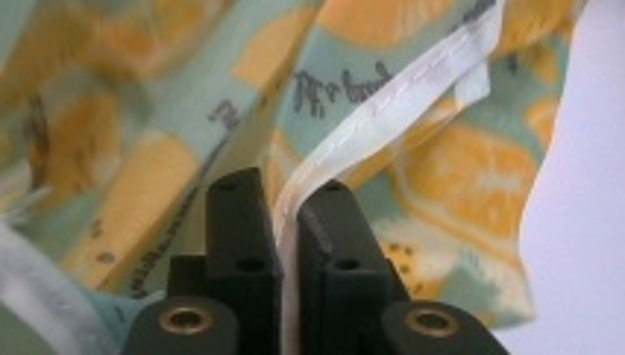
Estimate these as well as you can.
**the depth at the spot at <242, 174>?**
From the viewpoint of this photo, the spot at <242, 174> is 108 mm away.

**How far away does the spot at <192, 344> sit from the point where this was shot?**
Along the camera's viewing axis, the spot at <192, 344> is 69 mm out.

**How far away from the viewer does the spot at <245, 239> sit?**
The spot at <245, 239> is at a depth of 89 mm.

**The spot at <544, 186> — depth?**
Seen from the camera, the spot at <544, 186> lies at a depth of 196 mm.

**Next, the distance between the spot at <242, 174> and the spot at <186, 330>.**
Between the spot at <242, 174> and the spot at <186, 330>, the distance is 40 mm.

